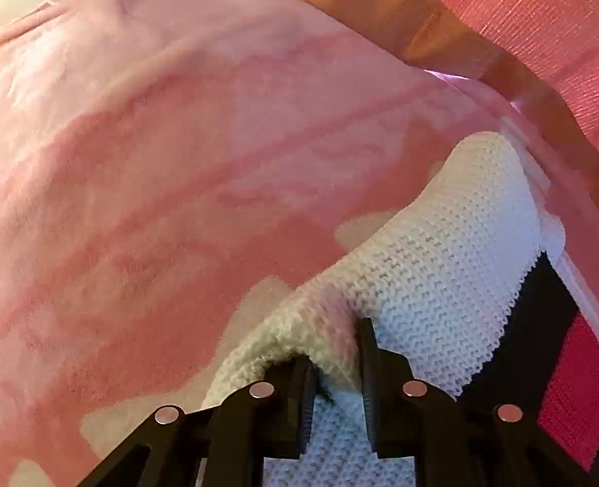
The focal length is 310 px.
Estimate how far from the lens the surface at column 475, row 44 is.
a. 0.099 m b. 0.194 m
b.
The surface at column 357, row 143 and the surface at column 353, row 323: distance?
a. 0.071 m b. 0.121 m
b.
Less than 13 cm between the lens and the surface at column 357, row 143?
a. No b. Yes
a.
